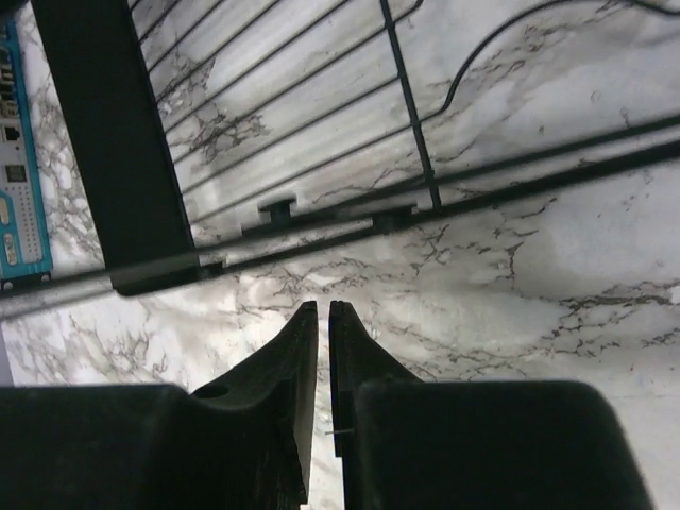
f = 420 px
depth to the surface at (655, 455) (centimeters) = 14.5
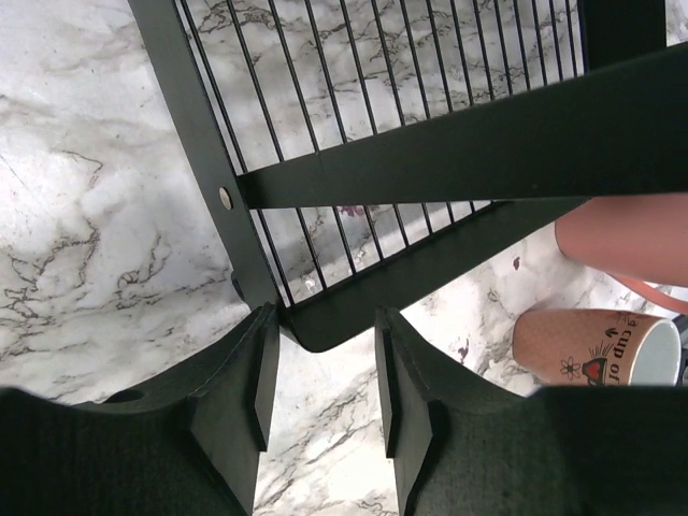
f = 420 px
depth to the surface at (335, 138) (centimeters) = 22.2
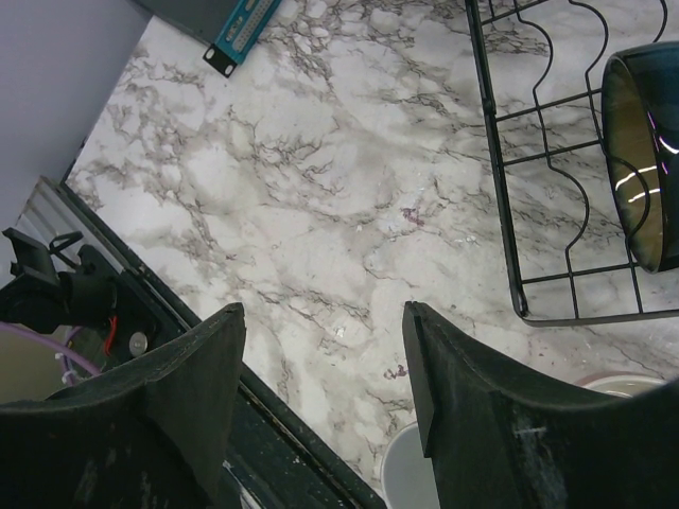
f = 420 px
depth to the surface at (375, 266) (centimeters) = 37.3
